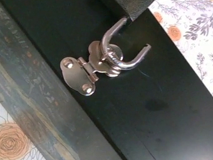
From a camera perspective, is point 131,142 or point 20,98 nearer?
point 131,142

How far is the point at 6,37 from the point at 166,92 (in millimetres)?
99

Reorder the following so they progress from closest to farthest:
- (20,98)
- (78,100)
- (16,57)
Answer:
(78,100) → (16,57) → (20,98)

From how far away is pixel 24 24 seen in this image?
5.21 inches

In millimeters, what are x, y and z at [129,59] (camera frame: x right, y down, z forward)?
(14, -12, 148)

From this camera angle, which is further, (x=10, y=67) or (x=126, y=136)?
(x=10, y=67)

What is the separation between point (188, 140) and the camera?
142mm

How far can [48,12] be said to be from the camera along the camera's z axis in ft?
0.458

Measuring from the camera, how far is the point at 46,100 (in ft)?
0.528

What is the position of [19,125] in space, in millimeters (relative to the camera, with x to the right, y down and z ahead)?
(-93, 49, 275)

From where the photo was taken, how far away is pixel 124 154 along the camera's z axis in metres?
0.124

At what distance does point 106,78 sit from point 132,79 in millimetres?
16

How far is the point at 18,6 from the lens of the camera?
0.135 metres

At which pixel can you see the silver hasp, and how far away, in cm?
[78, 68], 13.2 cm

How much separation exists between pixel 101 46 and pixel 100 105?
0.032 m

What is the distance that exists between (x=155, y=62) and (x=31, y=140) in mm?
186

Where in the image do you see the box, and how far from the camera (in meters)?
(177,115), 0.145 meters

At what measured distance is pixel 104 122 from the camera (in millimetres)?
127

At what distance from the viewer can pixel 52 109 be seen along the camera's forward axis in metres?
0.161
